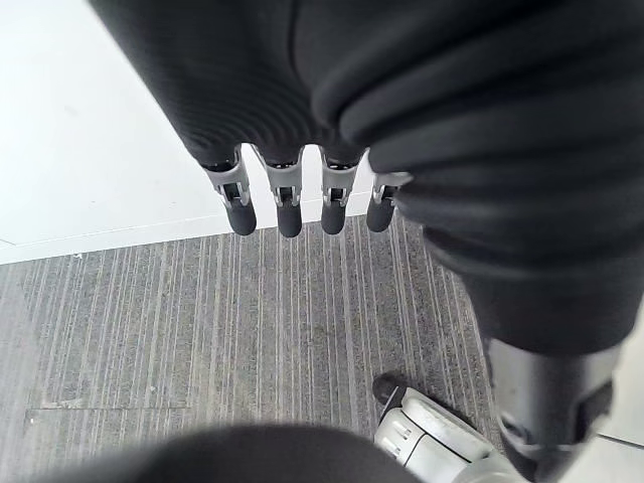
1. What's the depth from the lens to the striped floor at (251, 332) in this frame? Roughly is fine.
about 61 cm
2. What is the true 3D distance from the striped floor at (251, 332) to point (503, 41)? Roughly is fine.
about 63 cm
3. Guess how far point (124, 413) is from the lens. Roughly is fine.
about 63 cm
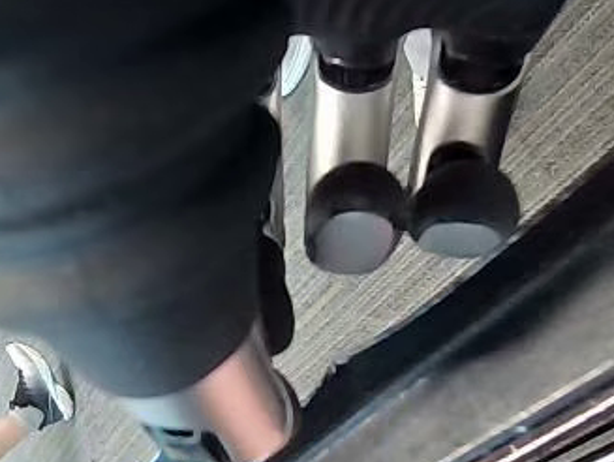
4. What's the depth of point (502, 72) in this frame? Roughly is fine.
about 11 cm
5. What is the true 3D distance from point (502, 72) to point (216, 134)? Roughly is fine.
about 6 cm
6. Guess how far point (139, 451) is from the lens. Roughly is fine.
about 151 cm
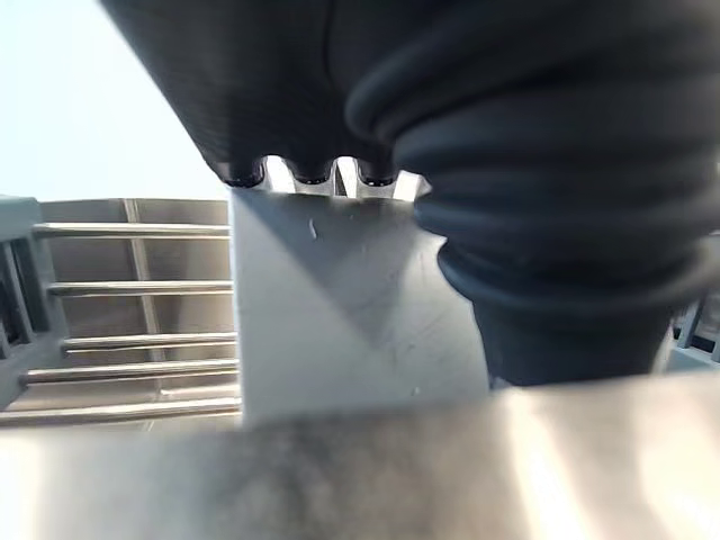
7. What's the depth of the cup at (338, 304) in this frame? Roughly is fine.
about 9 cm
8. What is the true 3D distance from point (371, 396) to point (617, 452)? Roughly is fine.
about 5 cm
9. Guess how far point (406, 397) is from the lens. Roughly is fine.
about 8 cm
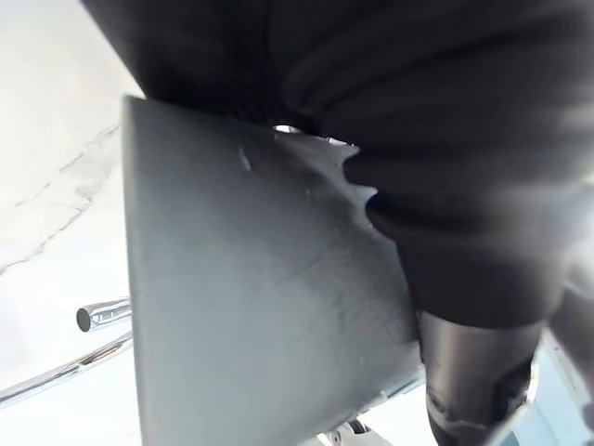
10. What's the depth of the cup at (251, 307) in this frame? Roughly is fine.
about 7 cm
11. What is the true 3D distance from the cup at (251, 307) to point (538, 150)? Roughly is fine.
about 7 cm
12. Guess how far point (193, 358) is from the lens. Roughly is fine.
about 6 cm
